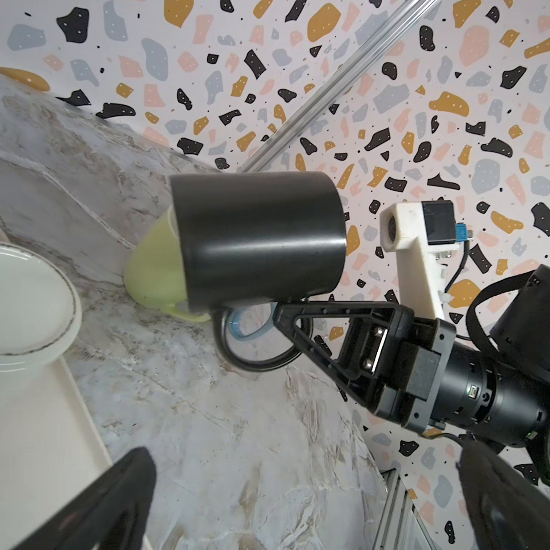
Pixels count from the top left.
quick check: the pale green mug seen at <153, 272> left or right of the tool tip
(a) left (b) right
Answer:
a
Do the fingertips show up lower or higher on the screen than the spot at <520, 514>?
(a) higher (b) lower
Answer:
a
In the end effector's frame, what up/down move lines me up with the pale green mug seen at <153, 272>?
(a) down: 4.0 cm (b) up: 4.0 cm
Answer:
a
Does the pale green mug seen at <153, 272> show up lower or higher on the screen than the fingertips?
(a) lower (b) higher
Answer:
b
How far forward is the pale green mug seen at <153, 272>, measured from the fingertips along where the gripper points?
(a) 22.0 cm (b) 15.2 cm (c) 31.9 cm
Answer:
a
